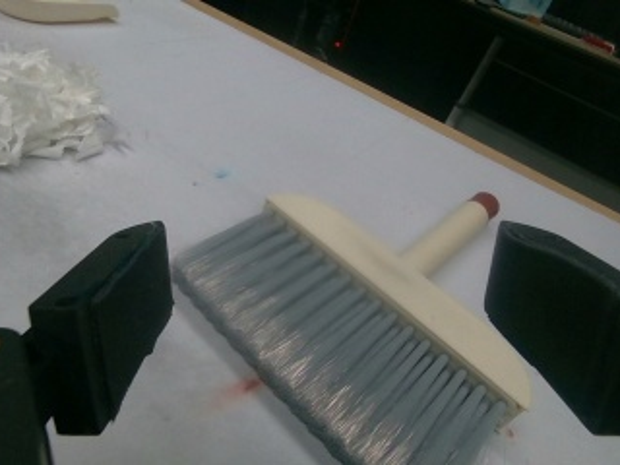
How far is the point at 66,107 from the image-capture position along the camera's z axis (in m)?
0.25

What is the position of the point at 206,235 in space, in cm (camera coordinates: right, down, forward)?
(-5.7, 0.2, 23.2)

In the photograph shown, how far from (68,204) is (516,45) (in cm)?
156.8

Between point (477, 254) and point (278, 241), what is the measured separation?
0.15 meters

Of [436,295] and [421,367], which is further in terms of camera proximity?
[436,295]

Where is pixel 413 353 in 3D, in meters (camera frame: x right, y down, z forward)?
(0.048, 0.057, 0.199)

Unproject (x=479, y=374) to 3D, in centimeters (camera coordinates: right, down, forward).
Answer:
(7.8, 6.5, 19.6)

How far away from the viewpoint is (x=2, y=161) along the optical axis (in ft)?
0.71

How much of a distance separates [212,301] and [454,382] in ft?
0.38

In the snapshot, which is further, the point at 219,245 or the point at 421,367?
the point at 219,245

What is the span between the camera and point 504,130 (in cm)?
158.0

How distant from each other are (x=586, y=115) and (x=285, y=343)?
62.70 inches

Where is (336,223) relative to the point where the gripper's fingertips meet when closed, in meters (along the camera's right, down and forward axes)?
(0.010, -0.012, 0.140)

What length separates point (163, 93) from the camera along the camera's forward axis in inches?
13.37

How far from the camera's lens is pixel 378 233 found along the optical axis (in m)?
0.29

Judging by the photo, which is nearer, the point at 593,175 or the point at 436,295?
the point at 436,295

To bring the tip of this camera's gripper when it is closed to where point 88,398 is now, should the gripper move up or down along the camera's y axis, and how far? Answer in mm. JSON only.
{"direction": "down", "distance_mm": 20}

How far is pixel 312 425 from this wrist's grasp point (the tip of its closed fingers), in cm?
9.0

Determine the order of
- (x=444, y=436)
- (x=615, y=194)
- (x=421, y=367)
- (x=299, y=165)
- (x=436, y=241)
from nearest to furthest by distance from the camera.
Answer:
(x=444, y=436)
(x=421, y=367)
(x=436, y=241)
(x=299, y=165)
(x=615, y=194)

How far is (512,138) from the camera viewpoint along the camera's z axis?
5.194ft

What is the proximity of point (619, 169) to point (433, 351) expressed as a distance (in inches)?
63.14

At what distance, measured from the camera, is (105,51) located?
368 millimetres

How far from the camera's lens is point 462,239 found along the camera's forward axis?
307mm

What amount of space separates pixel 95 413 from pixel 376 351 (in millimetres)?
150

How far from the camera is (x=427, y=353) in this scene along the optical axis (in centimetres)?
20.4

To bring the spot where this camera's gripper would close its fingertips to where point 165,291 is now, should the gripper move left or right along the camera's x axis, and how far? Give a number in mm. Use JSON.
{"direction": "left", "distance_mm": 38}

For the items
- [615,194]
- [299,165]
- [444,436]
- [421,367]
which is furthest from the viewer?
[615,194]
